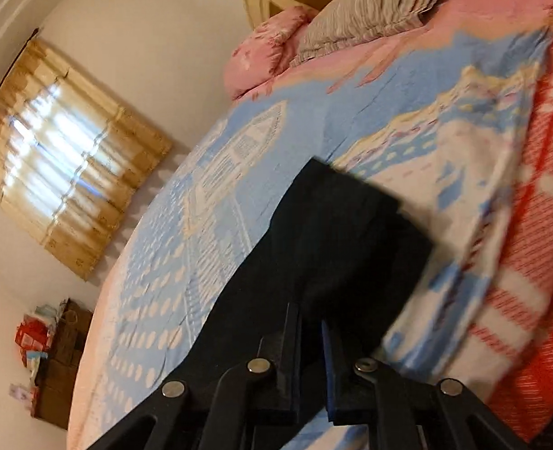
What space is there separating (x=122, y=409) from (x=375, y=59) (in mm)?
666

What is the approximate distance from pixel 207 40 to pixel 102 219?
1726 millimetres

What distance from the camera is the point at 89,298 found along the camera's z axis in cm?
224.1

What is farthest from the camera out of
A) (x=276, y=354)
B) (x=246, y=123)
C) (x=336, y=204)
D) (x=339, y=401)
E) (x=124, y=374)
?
(x=246, y=123)

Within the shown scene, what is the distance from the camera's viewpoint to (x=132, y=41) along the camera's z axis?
168.9 centimetres

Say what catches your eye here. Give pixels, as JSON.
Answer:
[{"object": "pants", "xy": [327, 244]}]

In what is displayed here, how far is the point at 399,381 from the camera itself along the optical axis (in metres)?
0.061

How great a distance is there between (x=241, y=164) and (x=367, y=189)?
0.418 meters

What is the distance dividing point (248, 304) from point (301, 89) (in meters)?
0.488

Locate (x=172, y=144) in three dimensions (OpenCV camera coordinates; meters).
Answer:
(-0.862, -0.661, 2.111)

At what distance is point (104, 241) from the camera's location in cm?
212.7

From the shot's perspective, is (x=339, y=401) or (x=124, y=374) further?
(x=124, y=374)

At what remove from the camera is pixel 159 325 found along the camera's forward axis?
38.2 cm

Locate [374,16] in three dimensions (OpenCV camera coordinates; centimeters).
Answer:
(16.2, -37.9, 37.2)

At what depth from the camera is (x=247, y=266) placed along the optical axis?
0.214 metres

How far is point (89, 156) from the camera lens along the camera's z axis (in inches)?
73.94

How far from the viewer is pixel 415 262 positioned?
0.331 ft
